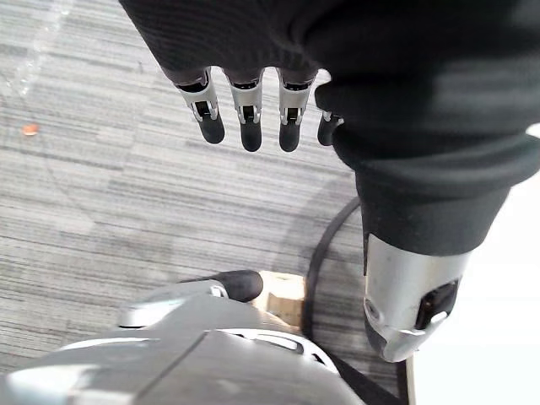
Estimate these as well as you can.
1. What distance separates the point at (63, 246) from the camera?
54.0 centimeters
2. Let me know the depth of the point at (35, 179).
57.1 centimeters
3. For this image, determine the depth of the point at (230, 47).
7.9 centimeters
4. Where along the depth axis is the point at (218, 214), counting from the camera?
59.1 centimeters
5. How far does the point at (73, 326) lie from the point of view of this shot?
50.7 centimeters
